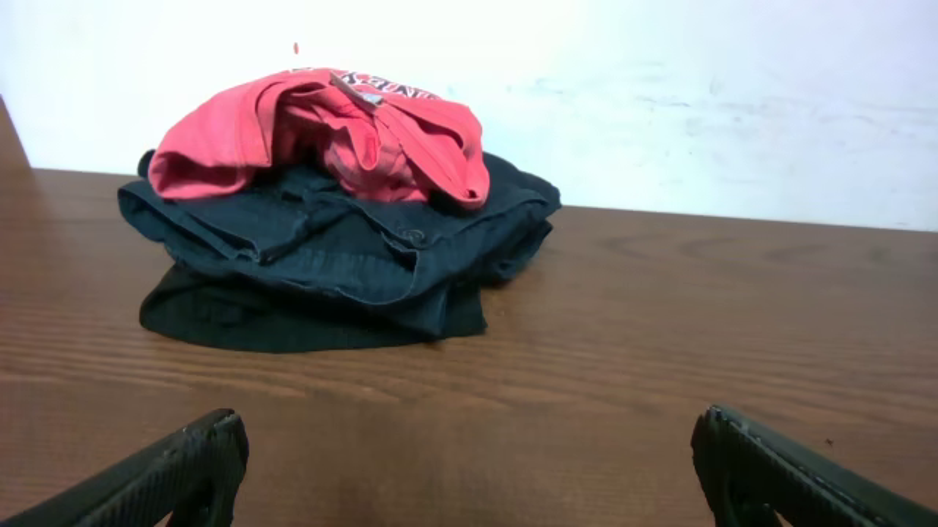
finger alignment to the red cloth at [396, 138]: left 51 millimetres and up 8 millimetres
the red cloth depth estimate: 317 millimetres
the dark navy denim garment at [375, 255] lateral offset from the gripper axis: left 63 millimetres
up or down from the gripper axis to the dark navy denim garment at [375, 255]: down
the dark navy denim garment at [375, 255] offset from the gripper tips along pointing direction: 211 millimetres
